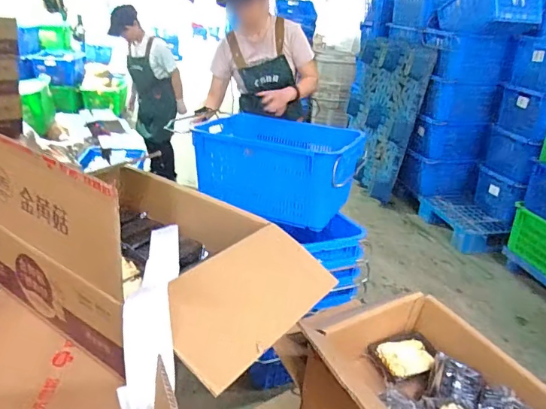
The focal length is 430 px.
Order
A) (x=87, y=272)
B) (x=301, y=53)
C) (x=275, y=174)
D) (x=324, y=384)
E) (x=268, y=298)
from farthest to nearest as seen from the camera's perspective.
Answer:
(x=301, y=53) > (x=275, y=174) > (x=324, y=384) > (x=268, y=298) > (x=87, y=272)

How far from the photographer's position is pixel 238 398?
1739 mm

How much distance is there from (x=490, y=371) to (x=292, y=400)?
0.593 meters

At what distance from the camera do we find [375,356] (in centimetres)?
123.2

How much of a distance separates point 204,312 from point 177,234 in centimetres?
45.5

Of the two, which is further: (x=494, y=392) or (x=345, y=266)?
(x=345, y=266)

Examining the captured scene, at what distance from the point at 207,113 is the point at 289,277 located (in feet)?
5.097

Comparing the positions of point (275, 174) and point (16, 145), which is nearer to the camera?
point (16, 145)

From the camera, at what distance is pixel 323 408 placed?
1035mm

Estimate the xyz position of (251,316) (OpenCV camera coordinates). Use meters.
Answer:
(-0.036, 0.188, 0.728)

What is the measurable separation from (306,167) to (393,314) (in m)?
0.612

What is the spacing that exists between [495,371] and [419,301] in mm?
262

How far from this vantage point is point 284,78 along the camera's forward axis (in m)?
2.140

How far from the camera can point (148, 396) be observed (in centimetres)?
61.4

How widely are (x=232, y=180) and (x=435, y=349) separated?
95.7 centimetres

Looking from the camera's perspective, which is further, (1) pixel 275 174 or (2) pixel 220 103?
(2) pixel 220 103

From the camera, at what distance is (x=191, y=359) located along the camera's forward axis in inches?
24.11

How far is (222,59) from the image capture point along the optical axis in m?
2.177

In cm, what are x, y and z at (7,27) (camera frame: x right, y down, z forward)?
(-122.8, -81.8, 200.9)

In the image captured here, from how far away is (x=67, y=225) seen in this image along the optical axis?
68.1 centimetres

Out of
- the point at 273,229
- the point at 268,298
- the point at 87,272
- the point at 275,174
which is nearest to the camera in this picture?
the point at 87,272

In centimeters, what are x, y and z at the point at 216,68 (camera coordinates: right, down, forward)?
(-28.8, -68.9, 220.7)

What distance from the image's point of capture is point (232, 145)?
67.50 inches
